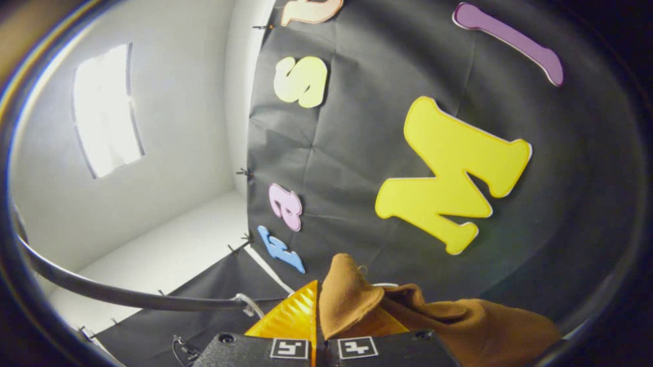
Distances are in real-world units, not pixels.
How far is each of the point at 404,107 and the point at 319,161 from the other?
1.117 feet

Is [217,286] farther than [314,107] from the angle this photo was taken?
Yes

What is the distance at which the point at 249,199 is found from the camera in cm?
113.1

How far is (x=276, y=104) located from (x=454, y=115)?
0.63 m

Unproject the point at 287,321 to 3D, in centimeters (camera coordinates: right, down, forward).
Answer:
(-1.9, 7.7, 8.3)

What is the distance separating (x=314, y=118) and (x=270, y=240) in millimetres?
790

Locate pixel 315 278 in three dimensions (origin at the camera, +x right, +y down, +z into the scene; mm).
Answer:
(-52, 505, 897)

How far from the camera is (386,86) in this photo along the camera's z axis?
1.451 feet

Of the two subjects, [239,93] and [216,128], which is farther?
[216,128]

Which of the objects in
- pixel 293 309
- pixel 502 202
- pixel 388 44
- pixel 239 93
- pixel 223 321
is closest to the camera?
pixel 293 309

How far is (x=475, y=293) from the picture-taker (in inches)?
15.43

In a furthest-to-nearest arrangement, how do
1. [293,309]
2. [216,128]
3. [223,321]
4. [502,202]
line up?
1. [216,128]
2. [223,321]
3. [502,202]
4. [293,309]

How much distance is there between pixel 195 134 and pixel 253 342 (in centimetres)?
214.2

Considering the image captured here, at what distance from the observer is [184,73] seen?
1.25 m

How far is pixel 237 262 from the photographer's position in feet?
3.94

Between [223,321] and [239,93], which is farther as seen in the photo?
[239,93]

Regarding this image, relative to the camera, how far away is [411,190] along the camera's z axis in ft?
1.51

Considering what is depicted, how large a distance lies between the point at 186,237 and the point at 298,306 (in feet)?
7.17

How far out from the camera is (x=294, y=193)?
32.19 inches

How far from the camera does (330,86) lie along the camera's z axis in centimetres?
55.9

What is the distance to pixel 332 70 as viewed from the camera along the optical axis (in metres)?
0.54

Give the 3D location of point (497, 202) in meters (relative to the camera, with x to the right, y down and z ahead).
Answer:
(0.349, 0.037, 0.327)

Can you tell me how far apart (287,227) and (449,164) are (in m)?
0.74
